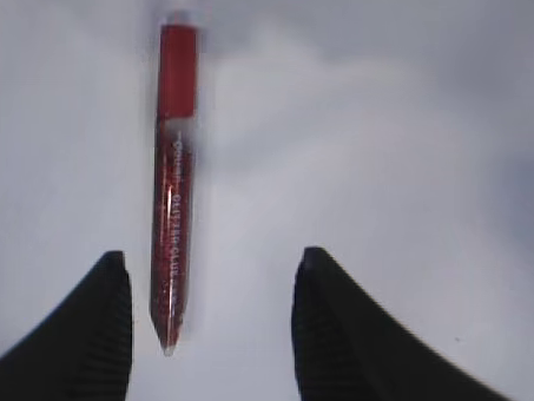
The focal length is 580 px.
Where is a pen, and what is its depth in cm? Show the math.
Location: (173, 215)
Endpoints: (166, 353), (180, 10)
Apparent size = sqrt((180 - 166)**2 + (353 - 10)**2) = 343 px
Physical size ~ 13.5 cm
Distance = focal length * physical size / apparent size = 580 * 13.5 / 343 = 22.8 cm
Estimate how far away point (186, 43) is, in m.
0.207
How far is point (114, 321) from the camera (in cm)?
10.0
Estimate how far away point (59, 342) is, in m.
0.083
